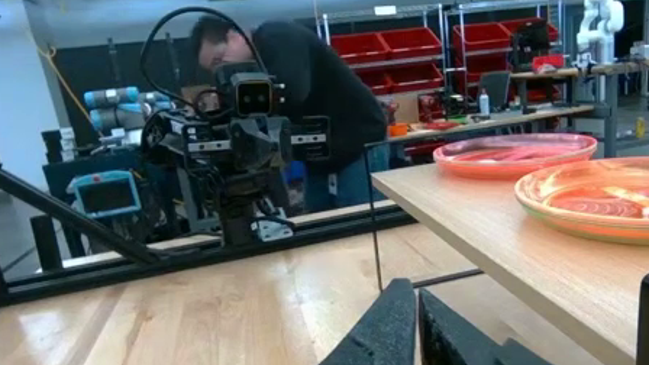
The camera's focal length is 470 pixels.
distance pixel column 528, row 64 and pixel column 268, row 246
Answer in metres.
3.578
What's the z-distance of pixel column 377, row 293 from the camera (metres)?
0.548
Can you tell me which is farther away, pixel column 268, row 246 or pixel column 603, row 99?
pixel column 603, row 99
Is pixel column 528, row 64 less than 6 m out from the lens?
Yes
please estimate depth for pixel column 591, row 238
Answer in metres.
0.242
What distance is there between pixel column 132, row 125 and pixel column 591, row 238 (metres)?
2.596
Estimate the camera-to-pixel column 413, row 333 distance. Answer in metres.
0.073
